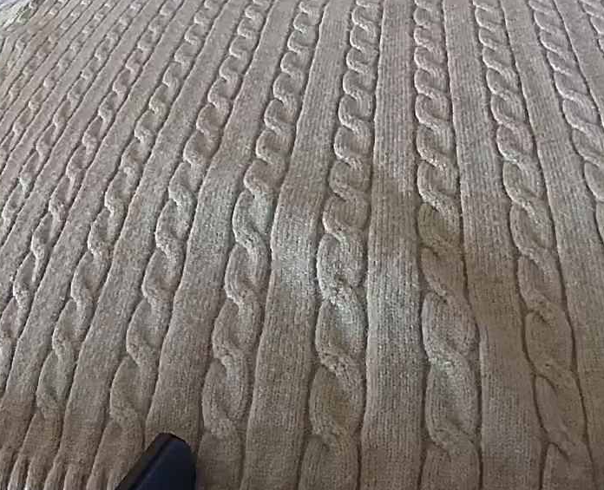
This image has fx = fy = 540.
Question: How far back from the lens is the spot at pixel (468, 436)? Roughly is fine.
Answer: 108 mm

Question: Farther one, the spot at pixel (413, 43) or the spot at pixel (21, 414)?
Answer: the spot at pixel (413, 43)

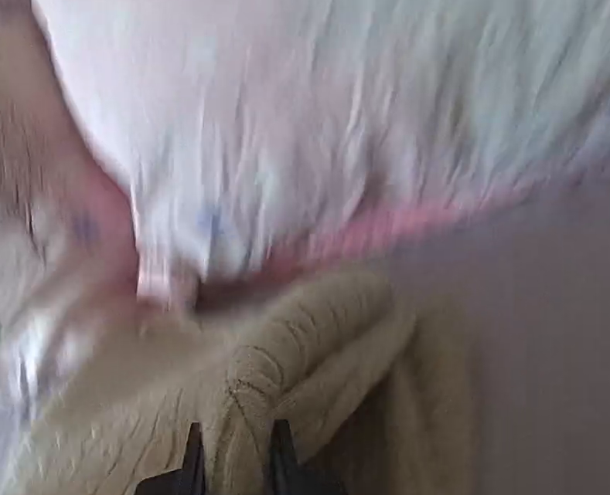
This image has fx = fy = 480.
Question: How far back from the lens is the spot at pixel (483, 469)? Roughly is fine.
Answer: 162 mm

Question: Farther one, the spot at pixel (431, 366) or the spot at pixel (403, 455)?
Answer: the spot at pixel (431, 366)

